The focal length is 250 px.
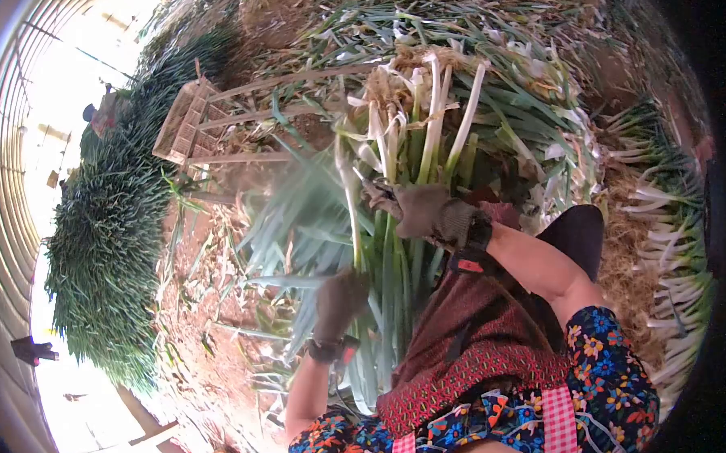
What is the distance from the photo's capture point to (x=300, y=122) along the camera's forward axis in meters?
1.085

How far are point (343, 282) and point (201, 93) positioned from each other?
1.331m

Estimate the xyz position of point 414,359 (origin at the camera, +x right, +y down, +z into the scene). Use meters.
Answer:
(0.102, 0.252, 0.415)

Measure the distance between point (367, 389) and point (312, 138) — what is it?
1.010 meters

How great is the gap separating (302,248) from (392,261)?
24.6 cm

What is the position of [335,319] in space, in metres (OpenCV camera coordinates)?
(-0.044, 0.157, 0.395)

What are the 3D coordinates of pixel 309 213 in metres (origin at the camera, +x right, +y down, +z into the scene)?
(-0.136, -0.032, 0.618)

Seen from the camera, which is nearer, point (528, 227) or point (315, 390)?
point (315, 390)

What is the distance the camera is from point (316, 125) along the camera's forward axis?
3.550ft

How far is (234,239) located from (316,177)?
69.4cm

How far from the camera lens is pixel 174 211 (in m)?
1.283

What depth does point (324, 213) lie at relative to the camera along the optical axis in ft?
1.968

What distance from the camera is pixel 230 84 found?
1.364 m

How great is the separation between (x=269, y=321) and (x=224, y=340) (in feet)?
1.155

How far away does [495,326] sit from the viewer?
348 millimetres

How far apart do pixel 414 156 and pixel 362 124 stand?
178 millimetres

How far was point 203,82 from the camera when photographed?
1010mm

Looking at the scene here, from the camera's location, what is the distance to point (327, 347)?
376mm

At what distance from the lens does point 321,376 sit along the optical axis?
0.355 meters
